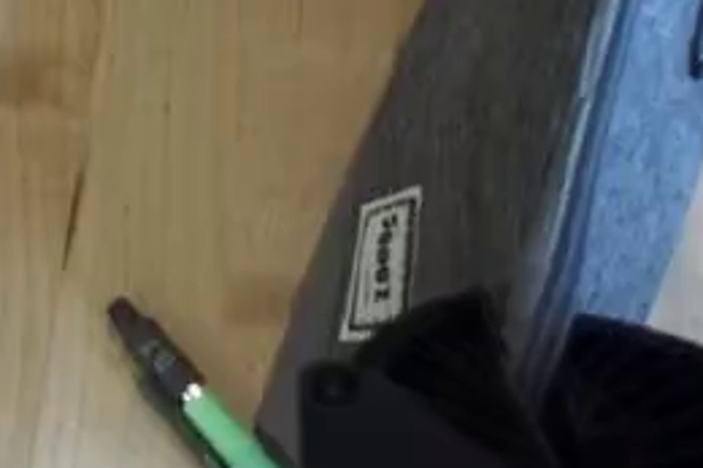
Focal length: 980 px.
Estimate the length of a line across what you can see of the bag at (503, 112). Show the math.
True size ≈ 8.0 cm
Opposite edges: (396, 69), (694, 191)
Size in the image = sqrt((694 - 396)^2 + (191 - 69)^2) = 322 px
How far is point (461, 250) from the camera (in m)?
0.21
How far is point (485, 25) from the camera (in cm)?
23.2
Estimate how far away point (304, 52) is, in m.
0.31
